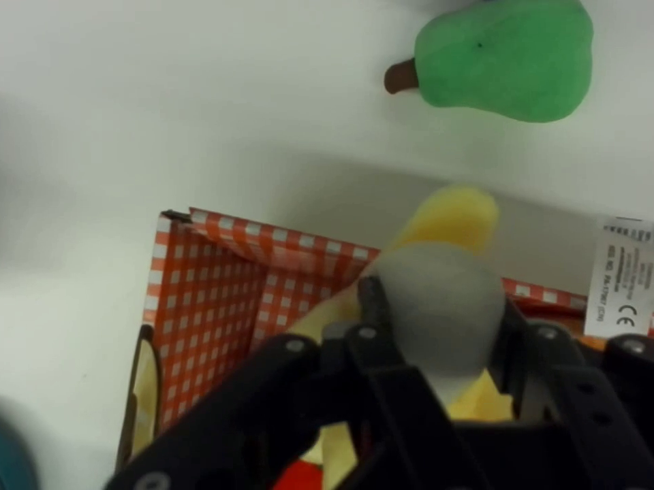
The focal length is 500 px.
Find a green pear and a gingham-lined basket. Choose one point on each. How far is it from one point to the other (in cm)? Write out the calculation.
Green pear: at (504, 64), depth ≈ 23.2 cm
Gingham-lined basket: at (201, 309), depth ≈ 22.9 cm
Offset across the image ≈ 18.0 cm
Depth offset = 23.2 - 22.9 = 0.3 cm
Distance = √(offset across the image² + depth offset²) = √(18.0² + 0.3²) = 18.0 cm
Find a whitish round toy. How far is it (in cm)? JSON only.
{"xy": [445, 289], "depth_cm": 15.6}
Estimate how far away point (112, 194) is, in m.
0.288
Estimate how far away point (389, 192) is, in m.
0.281
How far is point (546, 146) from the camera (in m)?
0.275
